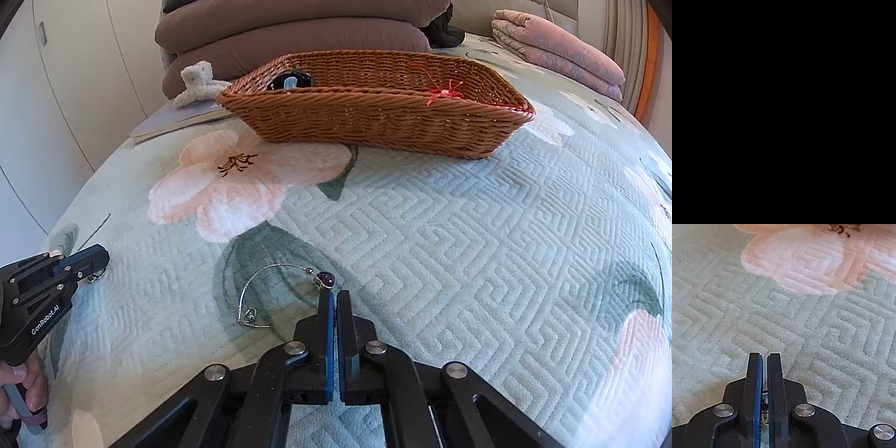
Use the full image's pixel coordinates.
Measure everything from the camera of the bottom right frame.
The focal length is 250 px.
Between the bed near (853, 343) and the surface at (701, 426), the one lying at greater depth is the bed near (853, 343).
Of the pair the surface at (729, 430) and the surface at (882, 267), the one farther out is the surface at (882, 267).
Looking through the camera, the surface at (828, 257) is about 188 millimeters away.
